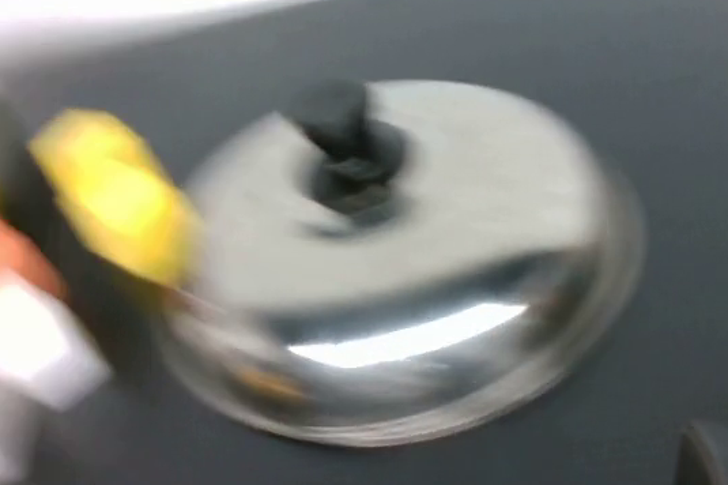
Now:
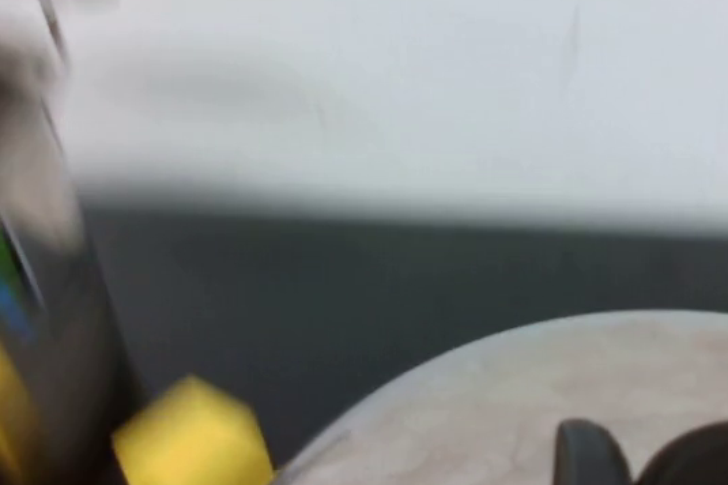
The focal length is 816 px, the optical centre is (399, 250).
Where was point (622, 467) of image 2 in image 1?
on the gripper
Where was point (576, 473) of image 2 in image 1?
on the gripper
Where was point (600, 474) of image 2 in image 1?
on the gripper
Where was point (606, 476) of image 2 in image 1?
on the gripper
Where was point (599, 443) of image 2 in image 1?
on the gripper
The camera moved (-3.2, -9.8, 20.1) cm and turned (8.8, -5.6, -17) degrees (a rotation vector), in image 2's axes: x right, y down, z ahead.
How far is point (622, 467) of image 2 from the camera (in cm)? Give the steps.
Same point in image 1: it moves with the camera, so can't triangulate
Estimated depth ~ 9.8 cm
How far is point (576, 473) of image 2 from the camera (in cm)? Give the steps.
Same point in image 1: it moves with the camera, so can't triangulate
Estimated depth ~ 9.6 cm
